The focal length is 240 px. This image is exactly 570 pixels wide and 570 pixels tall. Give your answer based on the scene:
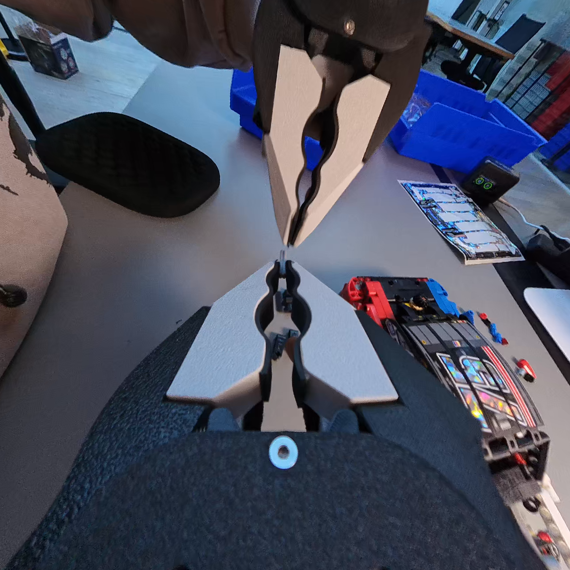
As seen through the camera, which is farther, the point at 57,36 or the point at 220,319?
the point at 57,36

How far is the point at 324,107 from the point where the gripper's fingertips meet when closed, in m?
0.105

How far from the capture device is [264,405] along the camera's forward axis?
188mm

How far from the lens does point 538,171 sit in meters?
3.115

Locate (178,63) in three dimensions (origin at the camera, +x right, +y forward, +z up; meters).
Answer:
(-0.107, 0.240, 0.222)

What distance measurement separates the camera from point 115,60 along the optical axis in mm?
1808

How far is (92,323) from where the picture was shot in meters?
0.188

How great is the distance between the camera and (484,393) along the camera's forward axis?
0.162 m

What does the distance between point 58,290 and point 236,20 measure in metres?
0.252

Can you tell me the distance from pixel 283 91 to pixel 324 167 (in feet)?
0.143

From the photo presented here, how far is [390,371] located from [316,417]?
0.480ft

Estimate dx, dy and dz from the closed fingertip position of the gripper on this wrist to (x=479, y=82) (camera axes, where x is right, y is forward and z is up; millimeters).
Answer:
(2259, 2623, 2341)

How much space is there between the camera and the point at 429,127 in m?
0.458

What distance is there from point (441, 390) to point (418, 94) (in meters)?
0.733

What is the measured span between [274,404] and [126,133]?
348mm

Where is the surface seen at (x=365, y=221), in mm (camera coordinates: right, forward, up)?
(118, 353, 95)

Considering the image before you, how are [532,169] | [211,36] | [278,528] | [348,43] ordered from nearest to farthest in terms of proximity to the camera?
1. [278,528]
2. [348,43]
3. [211,36]
4. [532,169]

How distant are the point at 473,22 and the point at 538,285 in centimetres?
715.3

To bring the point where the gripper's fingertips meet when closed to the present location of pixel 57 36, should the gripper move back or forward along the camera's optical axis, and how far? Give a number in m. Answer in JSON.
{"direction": "forward", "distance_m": 1.247}

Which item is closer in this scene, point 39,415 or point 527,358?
point 39,415

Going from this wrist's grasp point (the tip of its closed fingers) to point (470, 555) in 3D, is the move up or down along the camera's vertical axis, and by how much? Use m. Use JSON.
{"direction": "down", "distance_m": 0.057}

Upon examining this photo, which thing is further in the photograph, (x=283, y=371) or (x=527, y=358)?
(x=527, y=358)

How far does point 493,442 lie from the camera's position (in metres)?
0.151

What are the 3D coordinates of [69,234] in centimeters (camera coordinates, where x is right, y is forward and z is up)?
(-20.0, 22.2, 4.7)

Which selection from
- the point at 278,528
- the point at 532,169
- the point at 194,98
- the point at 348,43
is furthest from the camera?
the point at 532,169

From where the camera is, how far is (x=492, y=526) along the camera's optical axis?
0.043 meters

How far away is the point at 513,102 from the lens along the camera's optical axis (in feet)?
12.690
